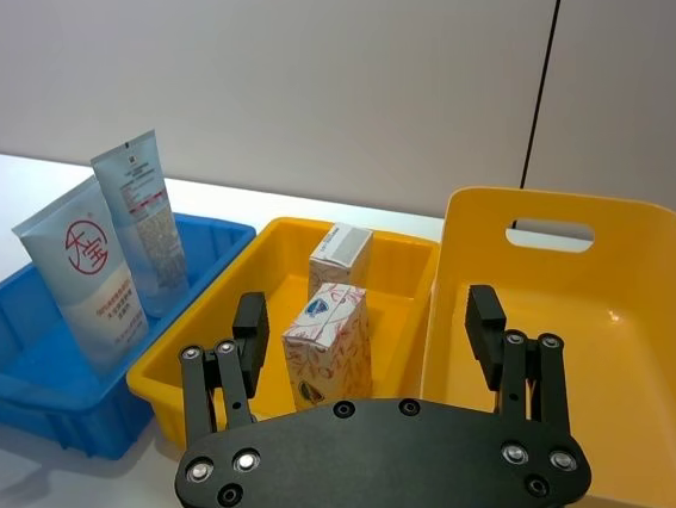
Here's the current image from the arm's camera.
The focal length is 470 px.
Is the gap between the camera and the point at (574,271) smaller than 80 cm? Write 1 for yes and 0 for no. 1
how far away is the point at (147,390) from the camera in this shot Estimated at 30.5 cm.
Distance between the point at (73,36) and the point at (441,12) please Somewhere around 48.7 cm.
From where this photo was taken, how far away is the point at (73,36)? Close to 62.2 cm.
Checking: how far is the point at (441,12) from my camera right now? Somewhere near 45.2 cm.
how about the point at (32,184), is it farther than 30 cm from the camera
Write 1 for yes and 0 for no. 1
